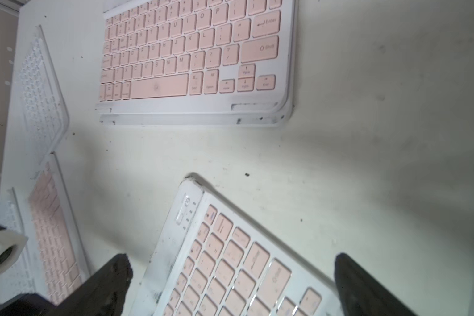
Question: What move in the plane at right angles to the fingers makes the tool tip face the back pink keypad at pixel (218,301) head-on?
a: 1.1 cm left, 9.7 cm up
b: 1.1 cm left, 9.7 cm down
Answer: b: 1.1 cm left, 9.7 cm down

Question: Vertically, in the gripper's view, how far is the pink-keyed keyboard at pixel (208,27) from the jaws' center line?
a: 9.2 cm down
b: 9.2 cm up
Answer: b: 9.2 cm up

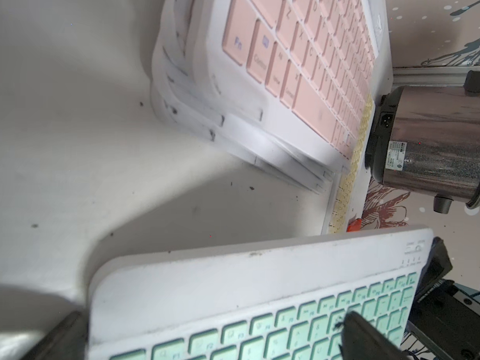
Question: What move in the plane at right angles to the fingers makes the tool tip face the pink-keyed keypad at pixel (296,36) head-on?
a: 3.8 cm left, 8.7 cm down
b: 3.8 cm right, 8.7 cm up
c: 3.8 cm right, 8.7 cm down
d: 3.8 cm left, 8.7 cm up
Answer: b: 3.8 cm right, 8.7 cm up

